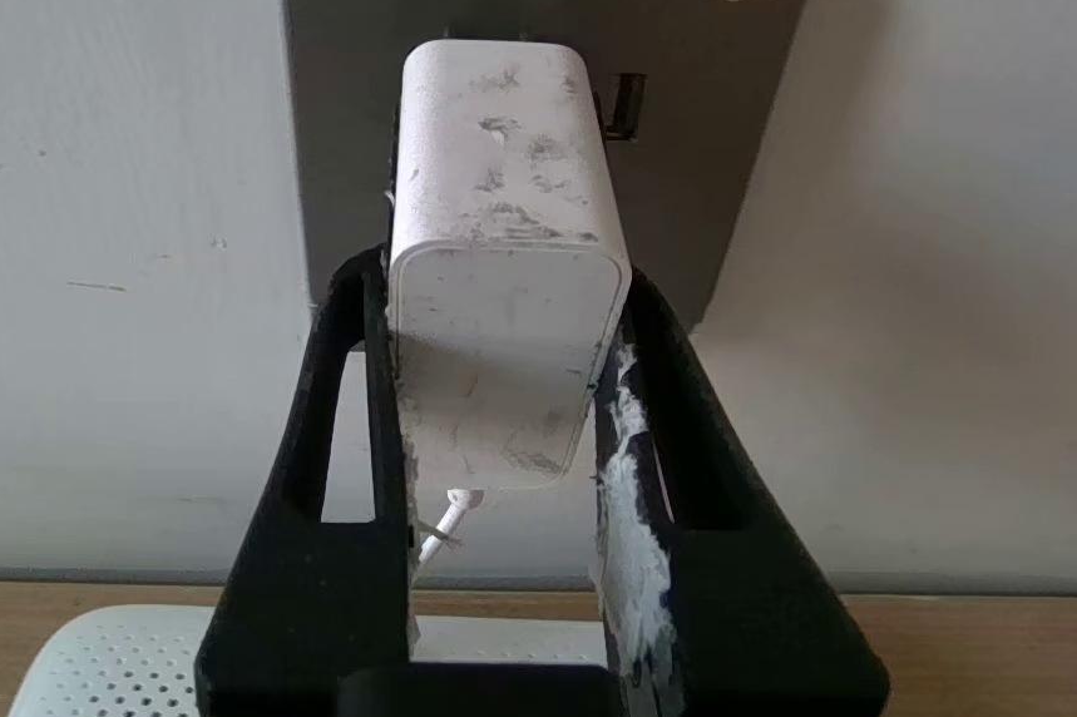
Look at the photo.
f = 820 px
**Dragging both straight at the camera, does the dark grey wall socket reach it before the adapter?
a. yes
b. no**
b

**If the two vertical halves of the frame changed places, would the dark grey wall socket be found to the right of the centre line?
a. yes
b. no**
b

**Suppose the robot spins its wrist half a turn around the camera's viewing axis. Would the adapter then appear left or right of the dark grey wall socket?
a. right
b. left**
a

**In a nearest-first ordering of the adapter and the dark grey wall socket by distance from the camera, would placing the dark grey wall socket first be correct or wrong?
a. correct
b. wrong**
b

